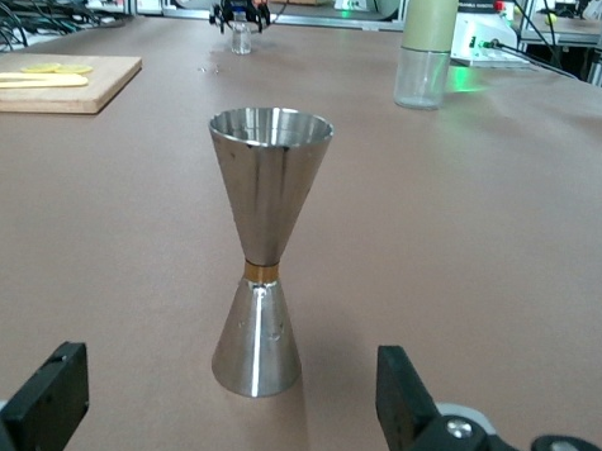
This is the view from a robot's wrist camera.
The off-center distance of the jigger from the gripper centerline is 1.0 cm right.
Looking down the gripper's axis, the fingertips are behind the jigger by 3.6 cm.
